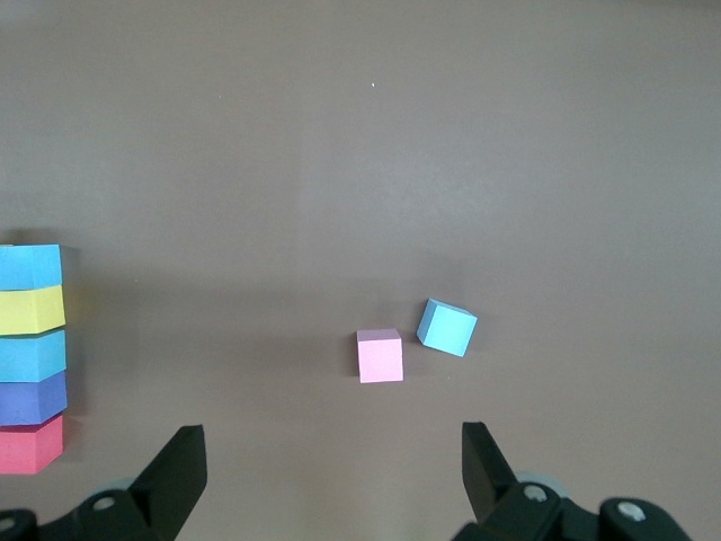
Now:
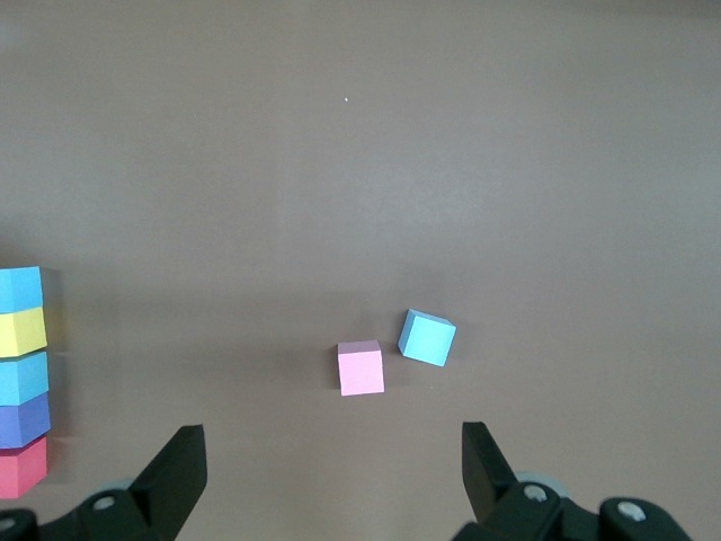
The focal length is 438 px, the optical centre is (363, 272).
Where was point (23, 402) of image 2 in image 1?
[41, 380]
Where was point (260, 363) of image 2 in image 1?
[278, 348]
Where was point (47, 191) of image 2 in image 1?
[69, 168]
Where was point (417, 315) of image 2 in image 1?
[438, 304]
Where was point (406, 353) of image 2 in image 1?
[426, 342]
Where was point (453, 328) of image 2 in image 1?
[474, 319]
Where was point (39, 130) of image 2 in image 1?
[63, 106]
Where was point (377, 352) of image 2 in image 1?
[397, 340]
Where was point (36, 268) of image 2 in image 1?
[56, 246]
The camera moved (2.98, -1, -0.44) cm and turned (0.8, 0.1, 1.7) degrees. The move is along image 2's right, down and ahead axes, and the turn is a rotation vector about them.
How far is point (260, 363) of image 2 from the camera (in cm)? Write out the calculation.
Same point in image 1: (278, 348)
Lens distortion: small
Without the rotation = (278, 348) rotated by (-0.8, -0.1, -1.7) degrees = (279, 357)
Shift in x = 279 - 260 = 19 px
Pixels from centre = 279 - 363 = -84 px
Depth = (focal length · move right - pixels from centre · move ahead) / shift = (438 · 2.98 - (-84) · (-0.44)) / 19 = (1305.24 - 36.96) / 19 = 1268.28 / 19 = 66.8 cm
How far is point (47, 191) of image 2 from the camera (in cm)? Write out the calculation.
Same point in image 1: (69, 168)
Lens distortion: small
Without the rotation = (69, 168) rotated by (-0.8, -0.1, -1.7) degrees = (66, 183)
Shift in x = 66 - 47 = 19 px
Pixels from centre = 66 - 363 = -297 px
Depth = (focal length · move right - pixels from centre · move ahead) / shift = (438 · 2.98 - (-297) · (-0.44)) / 19 = (1305.24 - 130.68) / 19 = 1174.56 / 19 = 61.8 cm
